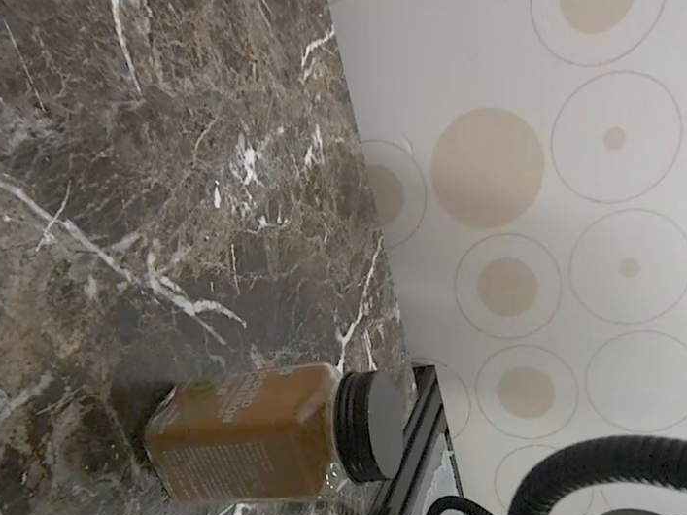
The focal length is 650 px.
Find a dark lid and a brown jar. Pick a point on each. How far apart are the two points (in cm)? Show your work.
Dark lid: at (372, 411), depth: about 25.3 cm
Brown jar: at (256, 435), depth: about 26.5 cm
Gap across the image: about 4.7 cm
Depth gap = 26.5 - 25.3 = 1.2 cm
Straight-line distance = sqrt(gap across the image^2 + depth gap^2) = sqrt(4.7^2 + 1.2^2) = 4.9 cm
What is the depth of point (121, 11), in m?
0.307
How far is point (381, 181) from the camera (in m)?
0.651
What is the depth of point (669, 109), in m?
0.550
